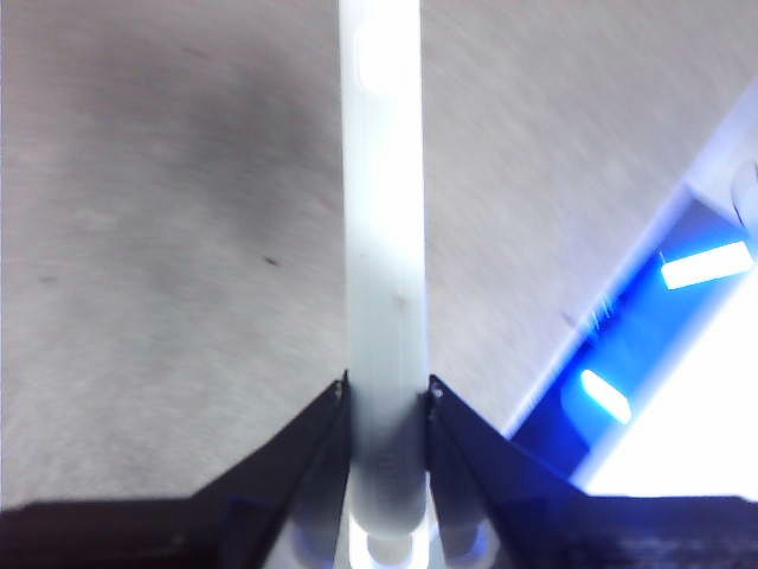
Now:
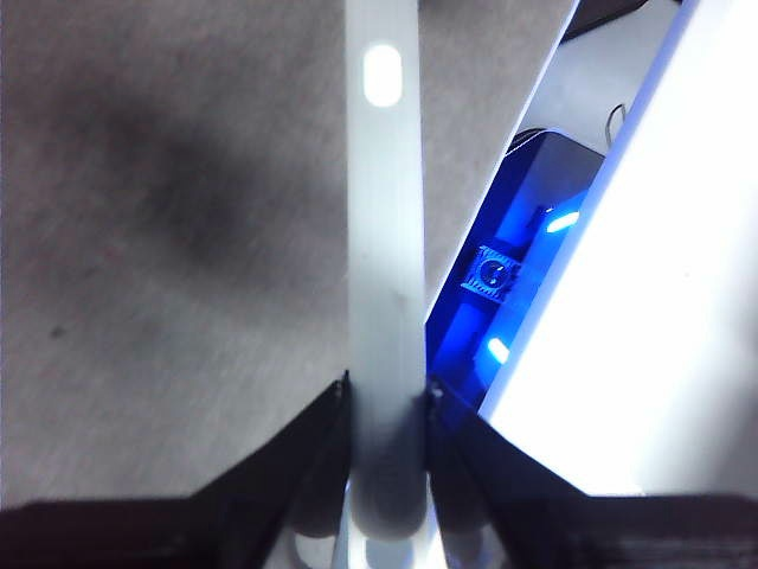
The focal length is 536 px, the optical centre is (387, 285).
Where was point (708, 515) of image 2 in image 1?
on the gripper
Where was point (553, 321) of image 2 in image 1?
[728, 329]
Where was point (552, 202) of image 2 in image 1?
[665, 247]
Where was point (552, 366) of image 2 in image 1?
[720, 372]
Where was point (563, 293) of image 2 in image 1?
[743, 303]
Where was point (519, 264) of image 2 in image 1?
[621, 303]
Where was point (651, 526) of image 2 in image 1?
on the gripper
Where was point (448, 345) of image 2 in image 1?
hidden
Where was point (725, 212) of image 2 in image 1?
out of view
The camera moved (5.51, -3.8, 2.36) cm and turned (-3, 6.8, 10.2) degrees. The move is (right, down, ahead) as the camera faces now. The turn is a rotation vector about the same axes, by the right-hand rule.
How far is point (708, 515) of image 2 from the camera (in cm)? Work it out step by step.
Match in image 1: it moves with the camera, so can't triangulate
Depth by eye: about 5.5 cm
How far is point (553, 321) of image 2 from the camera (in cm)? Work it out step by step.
Match in image 1: (728, 329)
Lens distortion: small
With the camera's turn undone = (728, 329) rotated by (3, -6.8, -10.2) degrees = (645, 247)
Parallax in x = 645 - 553 = 92 px
Pixels from centre = 645 - 387 = 258 px
Depth = (focal length * move right - pixels from centre * move ahead) / parallax = (536 * 5.51 - 258 * 2.36) / 92 = (2953.36 - 608.88) / 92 = 2344.48 / 92 = 25.5 cm
